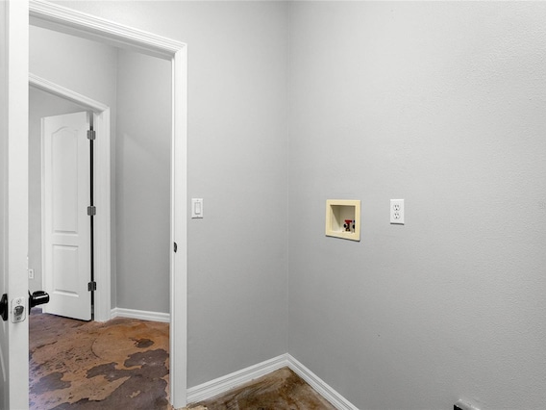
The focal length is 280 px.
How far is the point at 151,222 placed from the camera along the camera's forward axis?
2872 millimetres

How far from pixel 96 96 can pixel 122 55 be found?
0.57 m

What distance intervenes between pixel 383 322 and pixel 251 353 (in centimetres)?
98

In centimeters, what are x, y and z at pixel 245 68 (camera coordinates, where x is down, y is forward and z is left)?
(-92, 190, 19)

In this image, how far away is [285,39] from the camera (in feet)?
6.77

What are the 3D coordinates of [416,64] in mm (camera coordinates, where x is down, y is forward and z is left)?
(-625, 1283, -641)

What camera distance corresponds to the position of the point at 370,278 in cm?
150

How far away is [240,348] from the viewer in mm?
1918

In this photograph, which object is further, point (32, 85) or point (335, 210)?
point (32, 85)

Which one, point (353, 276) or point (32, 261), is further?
point (32, 261)

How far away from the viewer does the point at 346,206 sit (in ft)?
5.56

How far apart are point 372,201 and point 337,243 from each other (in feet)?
1.15

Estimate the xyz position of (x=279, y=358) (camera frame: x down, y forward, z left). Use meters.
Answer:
(1.13, 2.08, -0.04)

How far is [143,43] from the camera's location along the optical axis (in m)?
1.55

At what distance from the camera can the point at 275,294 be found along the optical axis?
207 cm

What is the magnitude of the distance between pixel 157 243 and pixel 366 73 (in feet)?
7.91

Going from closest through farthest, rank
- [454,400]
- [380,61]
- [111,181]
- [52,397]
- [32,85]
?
[454,400] → [380,61] → [52,397] → [32,85] → [111,181]

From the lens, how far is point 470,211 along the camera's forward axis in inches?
43.7

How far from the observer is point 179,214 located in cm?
166

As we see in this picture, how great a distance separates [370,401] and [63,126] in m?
3.55

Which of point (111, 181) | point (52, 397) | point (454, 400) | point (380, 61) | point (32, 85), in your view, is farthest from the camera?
point (111, 181)

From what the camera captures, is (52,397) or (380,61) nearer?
(380,61)

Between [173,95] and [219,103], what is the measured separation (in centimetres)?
29
